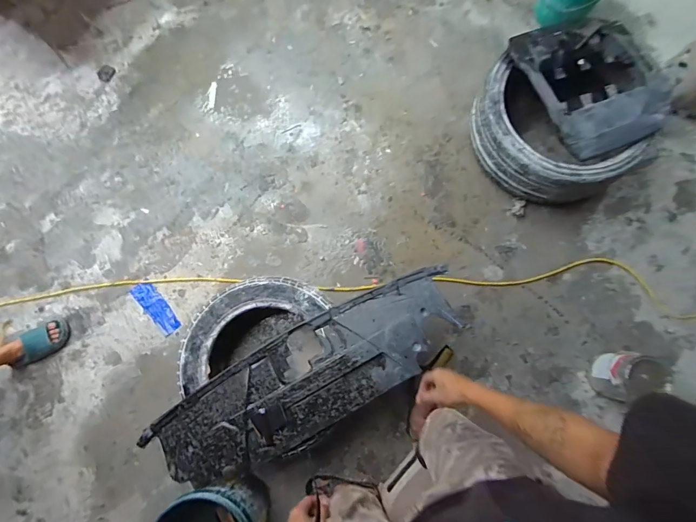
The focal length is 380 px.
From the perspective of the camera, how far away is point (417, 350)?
47.62 inches

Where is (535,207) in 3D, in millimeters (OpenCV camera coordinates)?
(739, -210, 1488)

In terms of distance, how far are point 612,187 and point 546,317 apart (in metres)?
0.620

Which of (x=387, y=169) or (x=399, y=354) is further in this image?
(x=387, y=169)

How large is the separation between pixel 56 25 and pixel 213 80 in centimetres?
71.7

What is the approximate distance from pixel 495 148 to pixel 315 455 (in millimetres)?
1308

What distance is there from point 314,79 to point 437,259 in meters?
0.956

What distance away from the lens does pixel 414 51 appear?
66.80 inches

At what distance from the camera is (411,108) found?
63.69 inches

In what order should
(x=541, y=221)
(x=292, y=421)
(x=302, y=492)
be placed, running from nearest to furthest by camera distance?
(x=292, y=421), (x=302, y=492), (x=541, y=221)

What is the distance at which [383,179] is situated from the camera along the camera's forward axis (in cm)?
157.2

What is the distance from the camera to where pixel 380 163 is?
62.35 inches

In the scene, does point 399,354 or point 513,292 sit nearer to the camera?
point 399,354

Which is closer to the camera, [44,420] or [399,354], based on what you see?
[399,354]

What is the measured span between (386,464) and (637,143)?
4.969ft

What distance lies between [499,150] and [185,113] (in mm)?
1319

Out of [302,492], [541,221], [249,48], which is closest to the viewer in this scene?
[302,492]

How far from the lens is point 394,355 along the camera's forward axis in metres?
1.207

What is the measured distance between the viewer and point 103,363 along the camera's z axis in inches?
57.50

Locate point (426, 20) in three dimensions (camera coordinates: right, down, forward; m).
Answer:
(0.355, -1.094, 1.714)

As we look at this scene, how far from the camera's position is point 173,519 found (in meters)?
1.133

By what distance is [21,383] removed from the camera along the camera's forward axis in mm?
1469

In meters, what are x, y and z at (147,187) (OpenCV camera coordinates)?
(-0.854, -0.315, 1.609)
